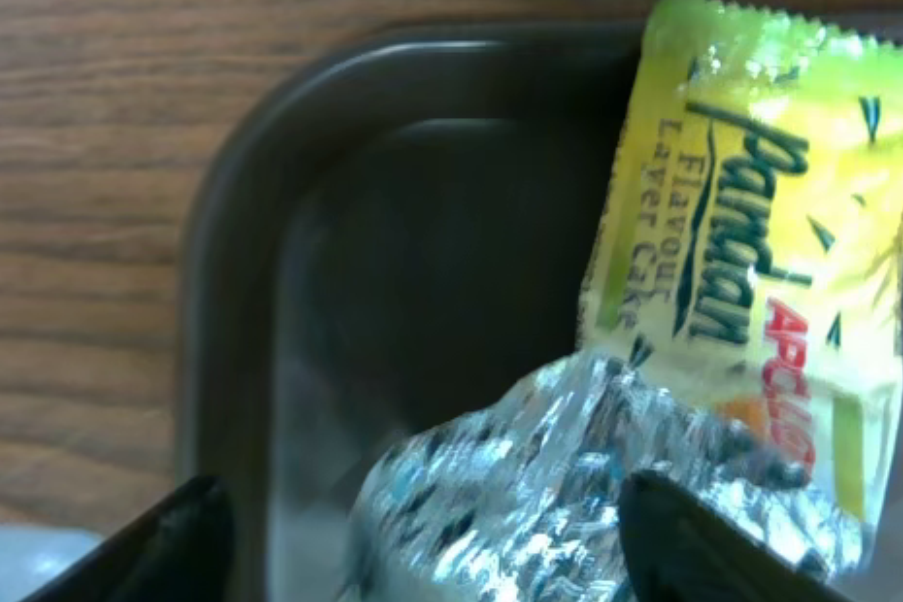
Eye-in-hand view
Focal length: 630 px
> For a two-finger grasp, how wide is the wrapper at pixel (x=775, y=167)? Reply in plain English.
My estimate is 49 mm.
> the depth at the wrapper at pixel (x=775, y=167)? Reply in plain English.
Depth: 104 mm.
